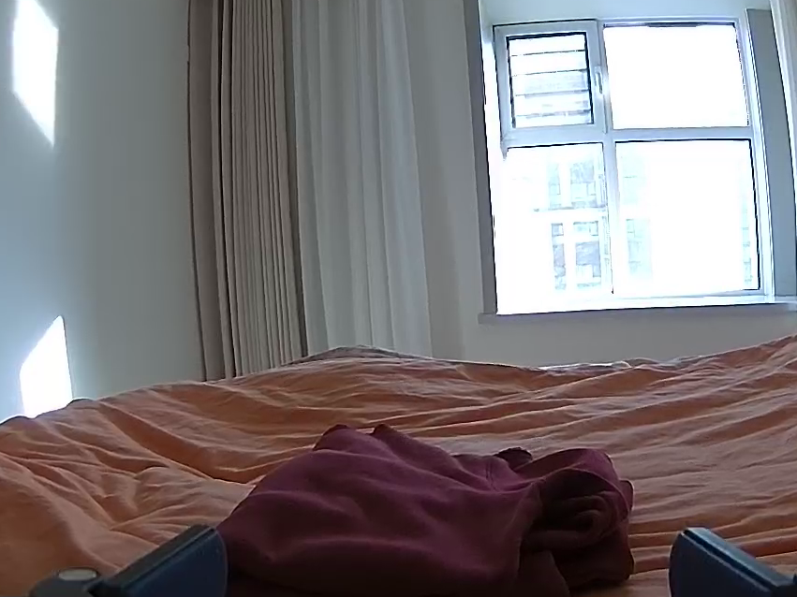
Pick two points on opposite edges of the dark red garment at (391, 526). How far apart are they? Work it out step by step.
Actual size ≈ 23.0 cm
Edges: (235, 509), (630, 552)
Size in pixels = √((630 - 235)² + (552 - 509)²) = 397 px
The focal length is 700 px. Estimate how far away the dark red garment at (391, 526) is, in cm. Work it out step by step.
Depth = focal length · actual size / size in pixels = 700 · 23.0 / 397 = 40.6 cm
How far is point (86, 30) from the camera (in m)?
2.272
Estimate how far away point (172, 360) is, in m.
2.994
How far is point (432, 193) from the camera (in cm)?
307.7
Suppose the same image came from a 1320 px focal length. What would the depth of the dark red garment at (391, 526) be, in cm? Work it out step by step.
Depth = focal length · actual size / size in pixels = 1320 · 23.0 / 397 = 76.5 cm
